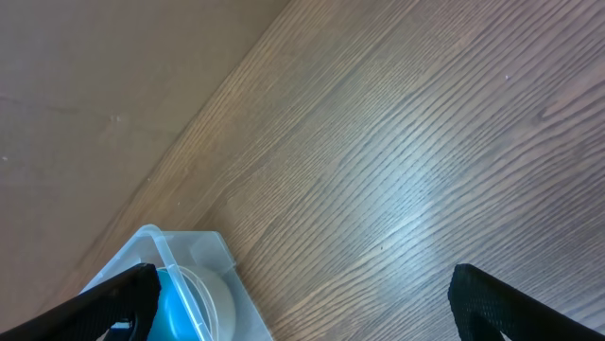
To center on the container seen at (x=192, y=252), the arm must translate left.
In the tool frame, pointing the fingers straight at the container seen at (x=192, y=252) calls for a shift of 0.172m left and 0.248m down.
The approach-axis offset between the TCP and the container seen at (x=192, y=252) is 0.311m.
